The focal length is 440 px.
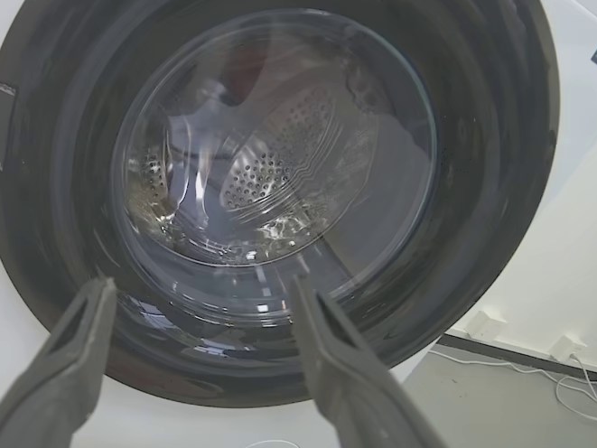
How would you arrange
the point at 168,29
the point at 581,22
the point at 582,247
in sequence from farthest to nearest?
the point at 582,247 → the point at 581,22 → the point at 168,29

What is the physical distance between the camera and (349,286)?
1.607 feet

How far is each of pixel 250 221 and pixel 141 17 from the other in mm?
222

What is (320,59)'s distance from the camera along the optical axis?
1.227 feet

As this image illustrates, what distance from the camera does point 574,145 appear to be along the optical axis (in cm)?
48.7

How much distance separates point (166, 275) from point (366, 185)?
22.0 centimetres

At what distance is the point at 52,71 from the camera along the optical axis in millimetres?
280

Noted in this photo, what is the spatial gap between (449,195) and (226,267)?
226mm

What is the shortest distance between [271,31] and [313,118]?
99 millimetres

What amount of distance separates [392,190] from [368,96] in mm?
99

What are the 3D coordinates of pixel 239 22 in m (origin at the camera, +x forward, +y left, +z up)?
(0.326, 0.044, 0.151)

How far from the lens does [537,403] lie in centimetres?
129.4

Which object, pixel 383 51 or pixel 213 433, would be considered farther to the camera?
pixel 213 433

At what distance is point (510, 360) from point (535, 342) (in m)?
0.093

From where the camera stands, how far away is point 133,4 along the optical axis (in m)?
0.284

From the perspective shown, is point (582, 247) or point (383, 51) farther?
point (582, 247)

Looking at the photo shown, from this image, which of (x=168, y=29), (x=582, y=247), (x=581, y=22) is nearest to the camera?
(x=168, y=29)

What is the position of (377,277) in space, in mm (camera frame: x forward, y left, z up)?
(486, -80, -57)

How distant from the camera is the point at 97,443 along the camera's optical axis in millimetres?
500

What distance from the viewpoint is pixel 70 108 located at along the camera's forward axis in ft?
0.984

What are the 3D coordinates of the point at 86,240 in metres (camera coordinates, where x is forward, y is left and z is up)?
(0.354, 0.184, -0.015)

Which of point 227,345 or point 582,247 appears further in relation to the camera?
point 582,247

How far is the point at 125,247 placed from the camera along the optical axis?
38.0 cm
